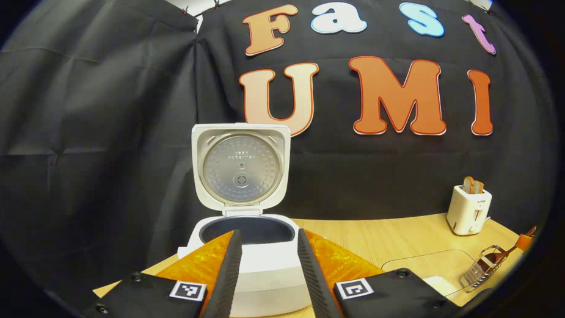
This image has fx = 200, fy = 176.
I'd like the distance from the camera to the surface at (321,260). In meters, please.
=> Around 0.099 meters.
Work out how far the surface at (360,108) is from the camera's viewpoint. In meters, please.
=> Around 0.604 meters.
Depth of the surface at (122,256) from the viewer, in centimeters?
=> Around 46.1 centimeters.
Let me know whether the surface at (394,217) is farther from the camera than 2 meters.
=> No.
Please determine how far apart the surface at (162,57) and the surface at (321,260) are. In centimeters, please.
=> Around 103.8 centimeters.
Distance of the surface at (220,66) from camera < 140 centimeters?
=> Yes.
